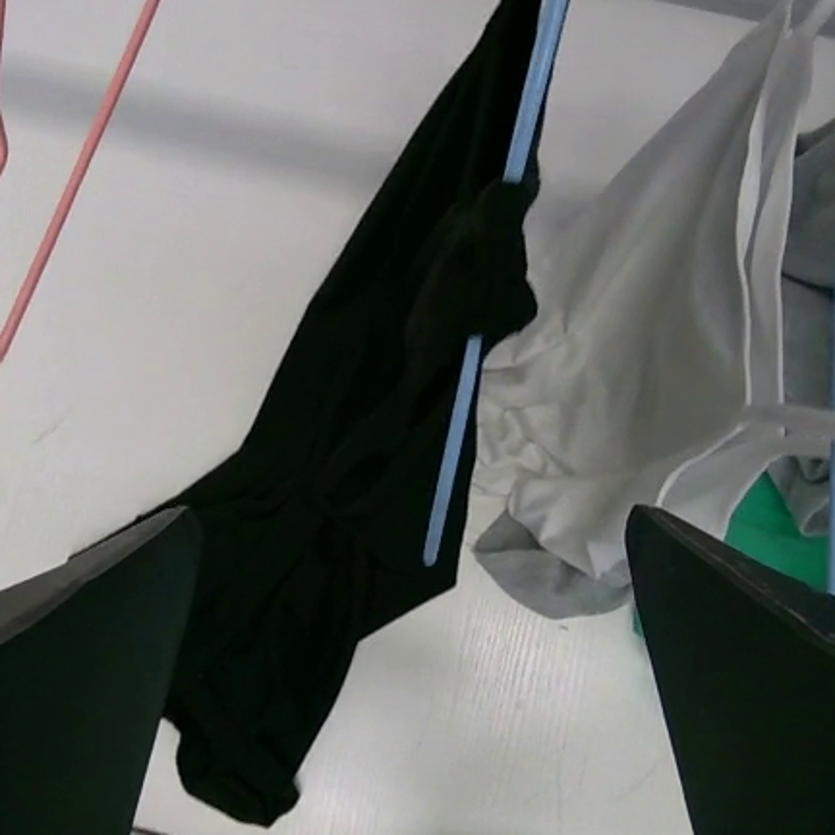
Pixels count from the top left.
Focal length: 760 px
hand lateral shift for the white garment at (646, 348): 5.9 inches to the right
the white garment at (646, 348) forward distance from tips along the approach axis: 10.6 inches
